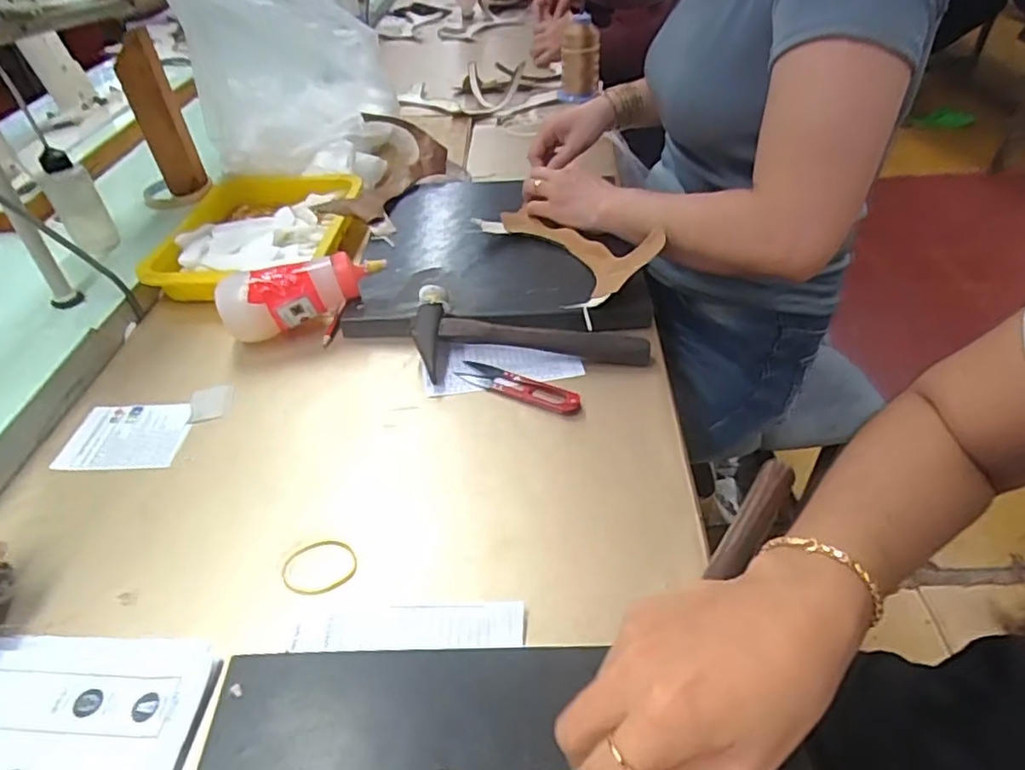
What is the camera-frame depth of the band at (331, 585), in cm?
42.5
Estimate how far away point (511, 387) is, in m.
0.54
